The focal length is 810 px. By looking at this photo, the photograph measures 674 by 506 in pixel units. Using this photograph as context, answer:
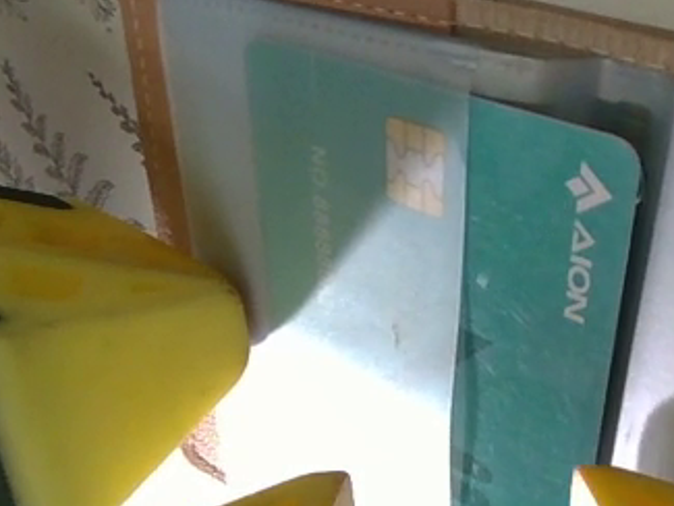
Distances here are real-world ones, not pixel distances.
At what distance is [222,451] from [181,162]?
0.067m

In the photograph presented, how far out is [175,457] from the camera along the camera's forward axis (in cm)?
19.2

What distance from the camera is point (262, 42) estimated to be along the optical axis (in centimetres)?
10.5

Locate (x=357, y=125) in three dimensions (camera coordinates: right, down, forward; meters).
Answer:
(0.003, -0.016, 0.099)

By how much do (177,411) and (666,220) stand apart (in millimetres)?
75

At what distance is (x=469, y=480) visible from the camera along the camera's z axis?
114 millimetres

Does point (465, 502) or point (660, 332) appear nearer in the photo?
point (660, 332)

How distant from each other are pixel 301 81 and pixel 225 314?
0.041 m

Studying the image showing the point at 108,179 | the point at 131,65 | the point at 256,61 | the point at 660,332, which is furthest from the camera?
the point at 108,179

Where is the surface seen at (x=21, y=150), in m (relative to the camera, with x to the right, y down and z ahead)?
(-0.065, -0.022, 0.177)

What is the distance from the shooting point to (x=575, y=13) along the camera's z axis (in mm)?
82

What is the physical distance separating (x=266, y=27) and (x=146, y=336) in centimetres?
4.5

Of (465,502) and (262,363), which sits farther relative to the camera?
(262,363)

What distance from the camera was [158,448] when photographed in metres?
0.121

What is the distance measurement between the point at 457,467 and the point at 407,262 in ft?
0.106

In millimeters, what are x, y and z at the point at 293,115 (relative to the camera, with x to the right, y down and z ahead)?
(-5, -18, 106)

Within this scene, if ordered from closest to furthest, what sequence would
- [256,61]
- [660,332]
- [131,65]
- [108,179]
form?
1. [660,332]
2. [256,61]
3. [131,65]
4. [108,179]

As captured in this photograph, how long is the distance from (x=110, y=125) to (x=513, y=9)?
0.088 meters

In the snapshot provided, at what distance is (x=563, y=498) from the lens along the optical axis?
10.4 cm

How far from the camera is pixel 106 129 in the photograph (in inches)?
6.00

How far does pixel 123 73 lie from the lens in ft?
0.464

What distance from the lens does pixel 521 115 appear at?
0.270 ft

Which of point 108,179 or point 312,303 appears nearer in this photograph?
point 312,303
